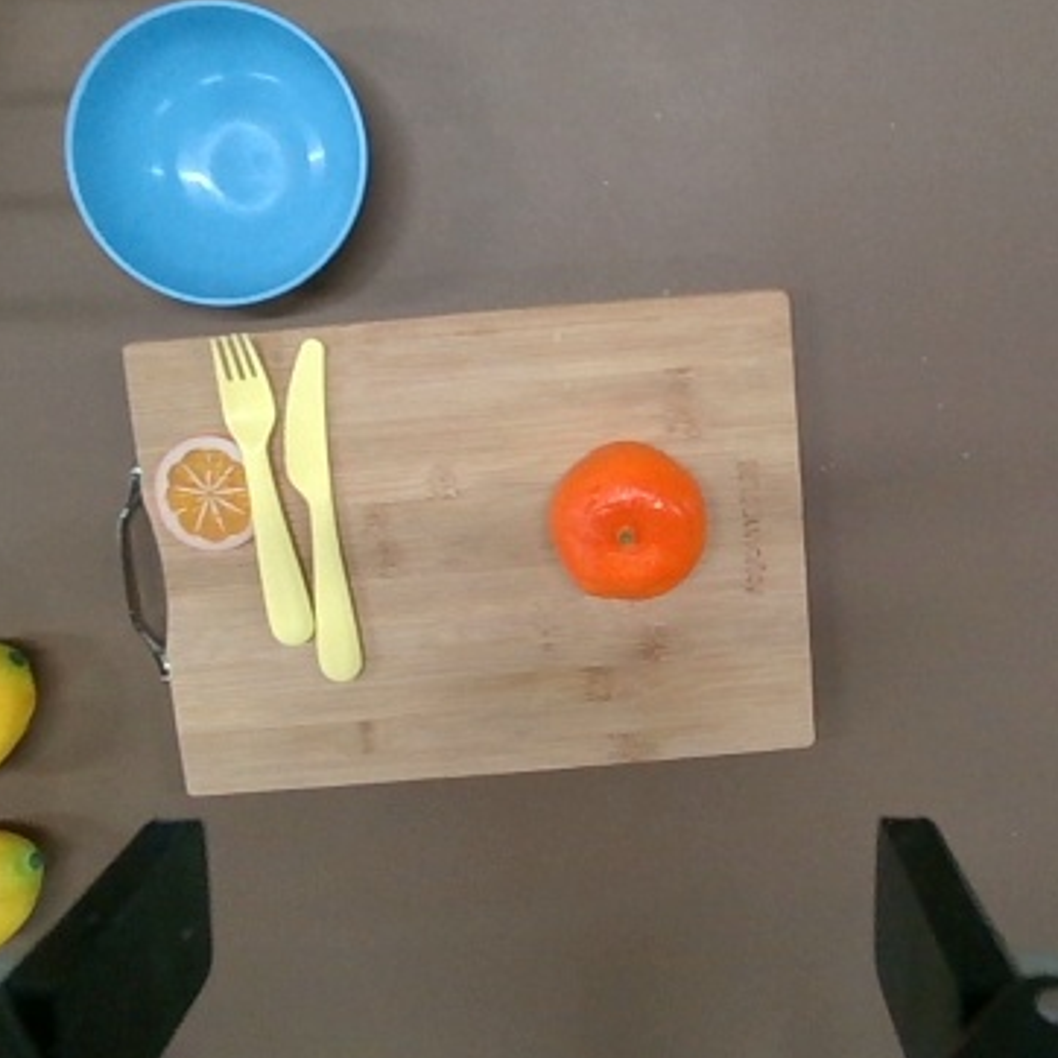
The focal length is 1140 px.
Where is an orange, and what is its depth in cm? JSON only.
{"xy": [623, 507], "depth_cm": 51.0}
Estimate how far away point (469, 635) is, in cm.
57.8
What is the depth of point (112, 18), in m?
0.544
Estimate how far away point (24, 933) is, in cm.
61.2
